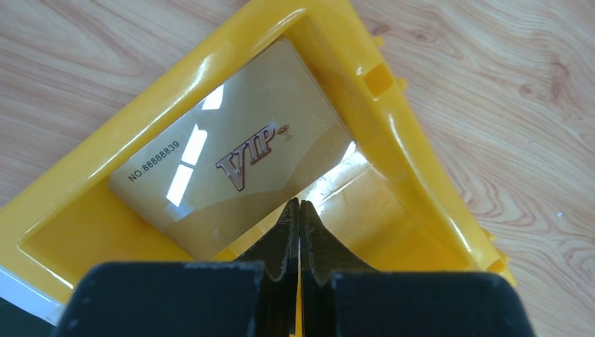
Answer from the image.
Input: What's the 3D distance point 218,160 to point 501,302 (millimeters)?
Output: My estimate is 102 mm.
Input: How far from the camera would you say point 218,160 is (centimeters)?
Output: Point 218,160 sits about 11.6 cm away.
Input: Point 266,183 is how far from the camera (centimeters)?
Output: 12.5 cm.
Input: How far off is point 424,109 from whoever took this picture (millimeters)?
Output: It's roughly 170 mm from the lens.
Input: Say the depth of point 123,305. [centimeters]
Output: I'd estimate 3.1 cm.
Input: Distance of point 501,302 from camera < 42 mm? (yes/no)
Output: Yes
